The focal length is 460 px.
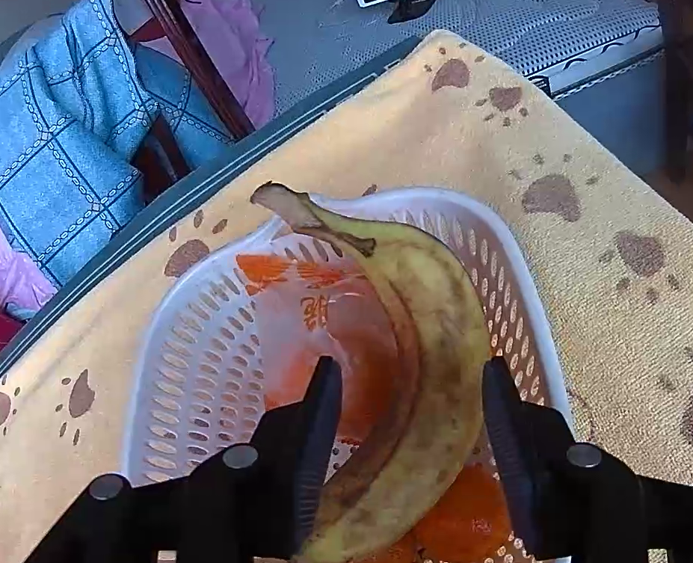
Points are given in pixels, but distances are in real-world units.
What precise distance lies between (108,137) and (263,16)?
1.658 metres

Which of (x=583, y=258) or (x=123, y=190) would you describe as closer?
(x=583, y=258)

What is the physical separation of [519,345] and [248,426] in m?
0.141

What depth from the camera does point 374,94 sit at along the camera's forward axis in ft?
1.065

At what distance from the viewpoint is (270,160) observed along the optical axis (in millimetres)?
341

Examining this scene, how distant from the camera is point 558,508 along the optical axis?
0.067 meters

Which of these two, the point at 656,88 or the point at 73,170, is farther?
the point at 656,88

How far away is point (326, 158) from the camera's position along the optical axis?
0.322m

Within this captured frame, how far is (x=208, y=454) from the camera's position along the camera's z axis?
0.197 meters

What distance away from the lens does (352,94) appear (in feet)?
1.200

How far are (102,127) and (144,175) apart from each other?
0.361ft

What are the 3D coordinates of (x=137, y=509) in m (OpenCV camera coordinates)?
(-0.040, 0.043, 0.072)

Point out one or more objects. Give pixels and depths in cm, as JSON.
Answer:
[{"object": "white basket", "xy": [204, 364], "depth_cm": 21.4}, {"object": "banana", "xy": [428, 364], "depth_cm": 10.6}]

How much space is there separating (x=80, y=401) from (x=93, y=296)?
3.83 inches

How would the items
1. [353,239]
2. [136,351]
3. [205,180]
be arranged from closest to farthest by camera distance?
[353,239] < [136,351] < [205,180]

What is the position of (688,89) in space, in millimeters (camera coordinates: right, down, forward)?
(619, -352, 619)

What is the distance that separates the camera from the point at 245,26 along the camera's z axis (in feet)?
5.549

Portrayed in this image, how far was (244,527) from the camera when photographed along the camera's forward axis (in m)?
0.069
